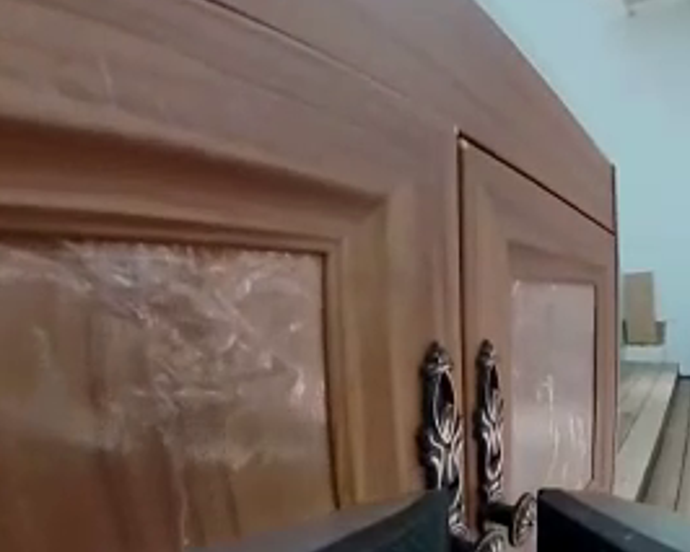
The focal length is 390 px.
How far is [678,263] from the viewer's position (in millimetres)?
1909

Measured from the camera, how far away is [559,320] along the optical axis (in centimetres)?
23.4

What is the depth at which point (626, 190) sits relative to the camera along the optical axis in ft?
7.188

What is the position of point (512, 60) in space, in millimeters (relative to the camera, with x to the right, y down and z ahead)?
(88, -129, 201)

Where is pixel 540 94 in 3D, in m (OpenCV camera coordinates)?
(0.121, -0.124, 0.226)

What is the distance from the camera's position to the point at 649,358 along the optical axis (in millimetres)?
1974

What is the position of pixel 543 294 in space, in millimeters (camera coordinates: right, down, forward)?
(120, 11, 220)

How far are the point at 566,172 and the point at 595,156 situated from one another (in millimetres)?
91

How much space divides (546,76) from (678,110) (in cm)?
283.4

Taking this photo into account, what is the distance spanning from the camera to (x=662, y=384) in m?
1.373

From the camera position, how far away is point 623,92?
220.5 centimetres

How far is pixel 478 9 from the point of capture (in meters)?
0.179

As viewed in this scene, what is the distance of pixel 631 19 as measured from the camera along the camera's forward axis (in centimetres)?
214.6

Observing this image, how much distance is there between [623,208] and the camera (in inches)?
86.68
